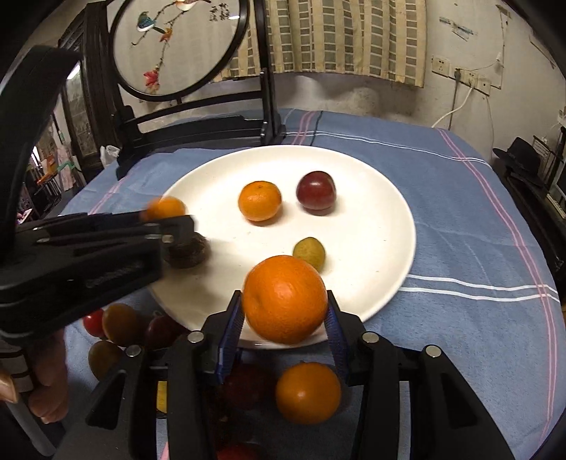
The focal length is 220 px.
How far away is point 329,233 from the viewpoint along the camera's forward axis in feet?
0.65

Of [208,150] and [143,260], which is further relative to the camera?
[208,150]

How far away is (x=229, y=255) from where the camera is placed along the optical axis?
7.47 inches

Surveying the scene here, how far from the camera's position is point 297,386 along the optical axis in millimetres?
94

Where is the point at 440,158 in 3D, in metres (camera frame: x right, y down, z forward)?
(0.293, -0.155, 0.308)

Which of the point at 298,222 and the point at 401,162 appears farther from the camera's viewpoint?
the point at 401,162

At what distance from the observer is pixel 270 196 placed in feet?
0.64

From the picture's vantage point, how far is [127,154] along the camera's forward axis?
36.8 centimetres

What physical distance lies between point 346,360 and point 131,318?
155 millimetres

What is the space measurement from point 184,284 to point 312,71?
900 mm

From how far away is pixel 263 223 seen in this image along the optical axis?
0.700ft

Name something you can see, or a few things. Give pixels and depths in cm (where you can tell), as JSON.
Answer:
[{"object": "white plate", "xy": [371, 219], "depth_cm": 20.3}, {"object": "small green fruit", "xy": [309, 252], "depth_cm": 15.6}, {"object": "mandarin", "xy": [260, 200], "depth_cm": 19.3}, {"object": "dark brown fruit", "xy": [189, 252], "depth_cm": 16.5}, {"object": "orange", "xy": [285, 299], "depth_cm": 9.1}, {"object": "black framed embroidery screen", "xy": [184, 116]}]

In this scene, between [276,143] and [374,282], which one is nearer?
[374,282]

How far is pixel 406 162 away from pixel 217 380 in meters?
0.37

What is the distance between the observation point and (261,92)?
27.6cm

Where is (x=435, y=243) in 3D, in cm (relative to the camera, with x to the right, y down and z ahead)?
(15.1, 0.2, 18.0)

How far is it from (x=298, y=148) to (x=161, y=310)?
0.25 meters

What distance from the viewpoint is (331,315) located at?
0.312ft
